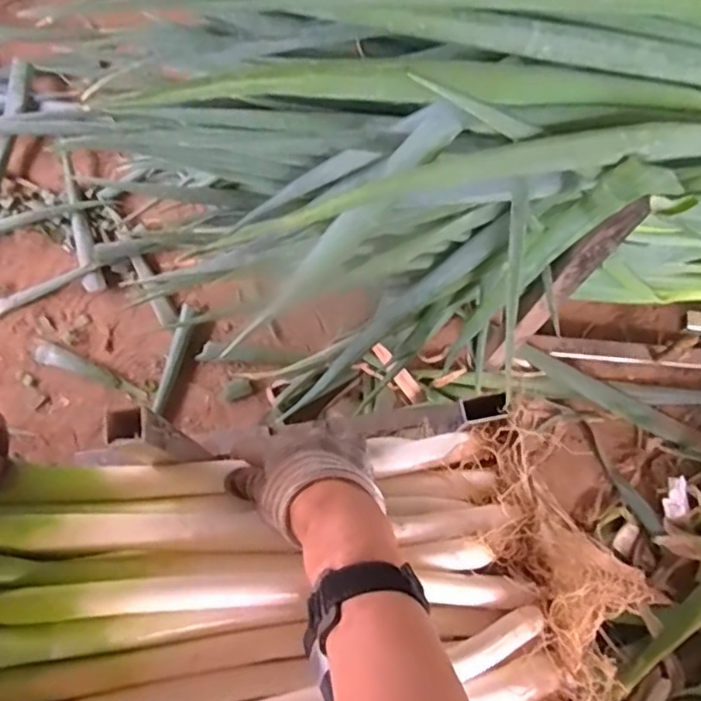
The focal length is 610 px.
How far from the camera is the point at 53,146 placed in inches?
36.06

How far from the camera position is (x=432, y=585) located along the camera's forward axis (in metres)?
0.43

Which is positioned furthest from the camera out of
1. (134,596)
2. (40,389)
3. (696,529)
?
(40,389)

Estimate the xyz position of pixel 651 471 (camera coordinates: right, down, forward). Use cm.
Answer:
(36.1, 14.5, 74.6)

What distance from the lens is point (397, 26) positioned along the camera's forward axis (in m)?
0.34

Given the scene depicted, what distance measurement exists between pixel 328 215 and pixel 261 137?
14.3cm

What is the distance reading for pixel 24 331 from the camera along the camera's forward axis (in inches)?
33.70

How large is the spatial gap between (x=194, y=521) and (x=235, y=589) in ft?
0.18

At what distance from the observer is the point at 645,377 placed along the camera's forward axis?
779 mm

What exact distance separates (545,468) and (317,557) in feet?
1.63

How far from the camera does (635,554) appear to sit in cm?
71.7

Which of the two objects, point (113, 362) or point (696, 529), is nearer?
point (696, 529)

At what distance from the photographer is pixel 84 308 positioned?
2.811ft

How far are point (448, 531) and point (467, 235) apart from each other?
23.0 centimetres

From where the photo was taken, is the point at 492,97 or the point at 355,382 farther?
the point at 355,382

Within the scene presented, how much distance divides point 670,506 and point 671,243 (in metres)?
0.36

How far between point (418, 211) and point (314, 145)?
9.1 centimetres

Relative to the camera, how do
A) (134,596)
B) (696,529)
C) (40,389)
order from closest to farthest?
(134,596)
(696,529)
(40,389)

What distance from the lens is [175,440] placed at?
65.7 cm

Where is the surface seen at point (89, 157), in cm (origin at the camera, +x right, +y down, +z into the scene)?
(-39.3, -29.0, 91.8)

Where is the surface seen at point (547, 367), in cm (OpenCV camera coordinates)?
(25.0, 2.2, 78.8)

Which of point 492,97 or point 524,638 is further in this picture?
point 524,638

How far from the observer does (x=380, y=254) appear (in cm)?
50.2
